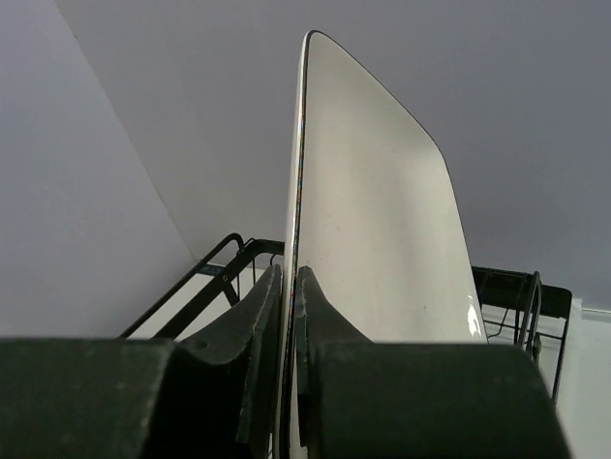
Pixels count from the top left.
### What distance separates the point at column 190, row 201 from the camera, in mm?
about 822 mm

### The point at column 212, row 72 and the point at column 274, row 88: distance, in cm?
about 11.4 cm

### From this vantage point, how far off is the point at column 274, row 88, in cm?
about 57.5 cm

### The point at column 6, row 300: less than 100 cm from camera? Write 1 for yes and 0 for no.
1

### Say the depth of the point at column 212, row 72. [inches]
about 23.9 in

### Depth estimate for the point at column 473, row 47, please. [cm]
about 42.0 cm

